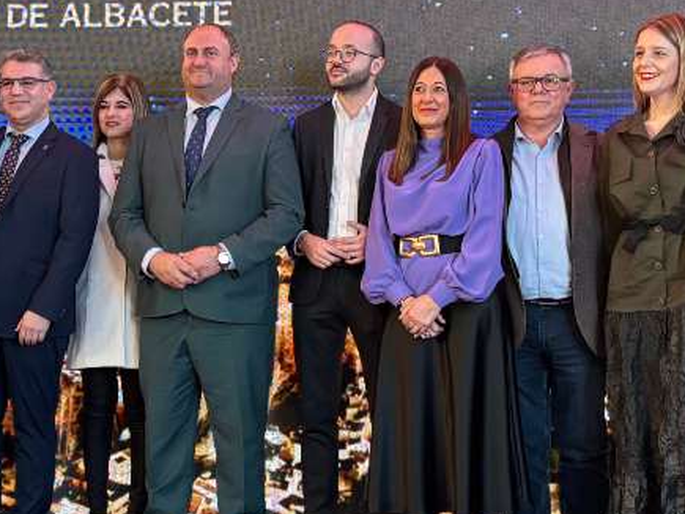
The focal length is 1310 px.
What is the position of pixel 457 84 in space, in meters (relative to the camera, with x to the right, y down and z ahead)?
(0.33, -0.49, 3.80)

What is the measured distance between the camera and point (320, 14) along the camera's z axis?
4.80m

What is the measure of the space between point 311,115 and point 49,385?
46.8 inches

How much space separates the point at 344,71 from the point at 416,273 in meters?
0.72

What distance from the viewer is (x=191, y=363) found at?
13.2 ft

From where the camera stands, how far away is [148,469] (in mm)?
4036

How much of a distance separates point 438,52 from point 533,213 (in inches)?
44.2

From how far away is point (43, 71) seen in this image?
4175mm

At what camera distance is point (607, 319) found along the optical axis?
3.70 metres

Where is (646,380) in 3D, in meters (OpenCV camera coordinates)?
(0.81, 0.33, 3.57)

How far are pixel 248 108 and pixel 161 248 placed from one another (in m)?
0.52

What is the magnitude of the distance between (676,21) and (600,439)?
119 centimetres

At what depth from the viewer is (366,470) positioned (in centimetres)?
450

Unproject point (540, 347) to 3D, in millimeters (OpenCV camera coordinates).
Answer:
(567, 261, 3832)

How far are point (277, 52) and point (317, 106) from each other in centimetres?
37

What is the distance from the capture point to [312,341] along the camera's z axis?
409cm

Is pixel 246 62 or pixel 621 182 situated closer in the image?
pixel 621 182

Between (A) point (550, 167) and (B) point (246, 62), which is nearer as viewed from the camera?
(A) point (550, 167)

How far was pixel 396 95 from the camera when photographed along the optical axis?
4.78m

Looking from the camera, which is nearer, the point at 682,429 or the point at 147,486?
the point at 682,429

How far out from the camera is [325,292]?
407 cm
